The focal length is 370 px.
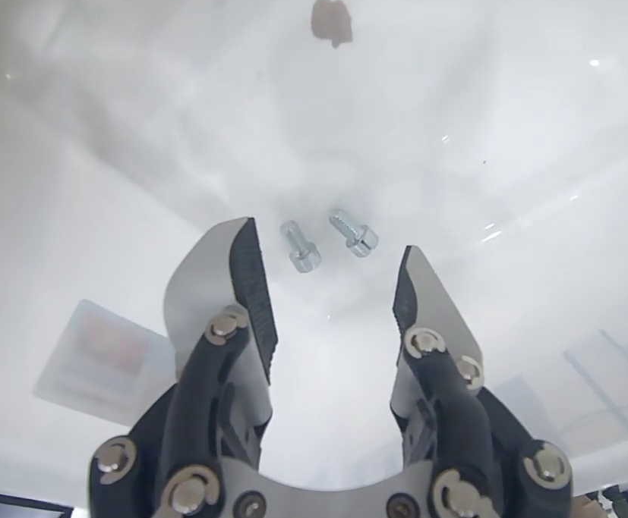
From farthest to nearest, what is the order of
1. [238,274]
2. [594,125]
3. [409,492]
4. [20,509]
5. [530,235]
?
[20,509] → [530,235] → [594,125] → [238,274] → [409,492]

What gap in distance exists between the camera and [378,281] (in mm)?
187

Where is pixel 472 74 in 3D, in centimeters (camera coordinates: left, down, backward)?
(-5.4, -6.2, -12.1)

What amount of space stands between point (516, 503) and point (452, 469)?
16 mm

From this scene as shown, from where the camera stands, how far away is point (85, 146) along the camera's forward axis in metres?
0.127

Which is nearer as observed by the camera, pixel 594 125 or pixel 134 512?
pixel 134 512

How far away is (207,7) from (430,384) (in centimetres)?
11.9

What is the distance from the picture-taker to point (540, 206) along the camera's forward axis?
0.161 m

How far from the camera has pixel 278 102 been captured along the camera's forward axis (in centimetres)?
12.3

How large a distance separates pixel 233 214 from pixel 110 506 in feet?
0.359

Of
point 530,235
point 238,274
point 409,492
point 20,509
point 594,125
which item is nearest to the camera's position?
point 409,492

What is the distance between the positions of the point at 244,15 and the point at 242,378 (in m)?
0.103

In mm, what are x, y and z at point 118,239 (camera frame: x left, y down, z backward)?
(83, -8, -153)

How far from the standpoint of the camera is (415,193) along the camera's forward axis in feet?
0.500

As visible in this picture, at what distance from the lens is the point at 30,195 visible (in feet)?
0.427

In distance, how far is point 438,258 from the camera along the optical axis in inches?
7.03

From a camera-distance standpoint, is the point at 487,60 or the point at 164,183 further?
the point at 164,183

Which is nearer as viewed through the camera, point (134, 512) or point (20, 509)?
point (134, 512)

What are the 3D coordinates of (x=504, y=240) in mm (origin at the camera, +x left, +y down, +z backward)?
(-92, -9, -173)

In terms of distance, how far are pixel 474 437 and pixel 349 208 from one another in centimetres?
10.4

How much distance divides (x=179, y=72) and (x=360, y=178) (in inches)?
2.94

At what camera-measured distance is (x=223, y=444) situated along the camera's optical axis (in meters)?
0.073

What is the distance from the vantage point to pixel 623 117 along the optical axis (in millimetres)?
133
